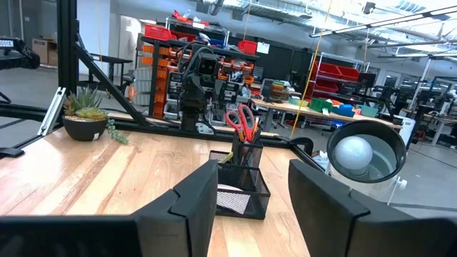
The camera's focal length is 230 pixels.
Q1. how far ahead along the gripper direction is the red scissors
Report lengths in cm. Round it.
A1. 43 centimeters

